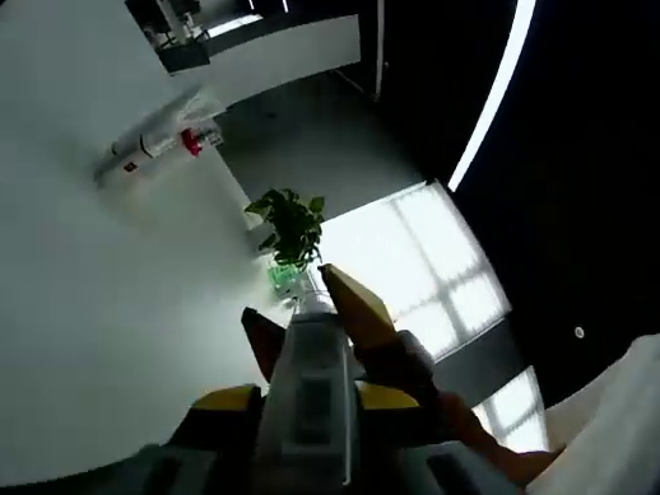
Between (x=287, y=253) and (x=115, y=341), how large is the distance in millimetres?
965

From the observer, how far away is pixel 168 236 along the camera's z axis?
40.8 cm

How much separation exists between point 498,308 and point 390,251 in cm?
137.2

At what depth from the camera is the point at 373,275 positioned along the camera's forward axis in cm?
260.5

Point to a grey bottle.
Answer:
[308,378]

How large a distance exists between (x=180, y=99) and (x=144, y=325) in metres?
0.27

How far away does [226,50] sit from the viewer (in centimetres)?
199.9

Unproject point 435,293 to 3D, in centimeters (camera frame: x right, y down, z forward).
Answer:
(105.8, 44.3, 252.2)

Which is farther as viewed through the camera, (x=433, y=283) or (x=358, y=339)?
(x=433, y=283)

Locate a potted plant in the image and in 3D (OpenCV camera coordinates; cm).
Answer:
(292, 232), at (-15.9, -6.6, 113.8)

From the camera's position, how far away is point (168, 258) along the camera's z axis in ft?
1.23

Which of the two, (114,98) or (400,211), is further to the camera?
(400,211)

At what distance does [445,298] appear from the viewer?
2.50 metres

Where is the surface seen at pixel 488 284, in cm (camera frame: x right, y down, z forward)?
(172.0, 36.8, 251.9)

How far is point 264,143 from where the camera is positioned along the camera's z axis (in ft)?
10.01

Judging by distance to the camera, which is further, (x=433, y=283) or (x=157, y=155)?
(x=433, y=283)

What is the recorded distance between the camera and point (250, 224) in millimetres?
1368

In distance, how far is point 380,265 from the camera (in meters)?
2.64

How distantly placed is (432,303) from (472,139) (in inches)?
62.03
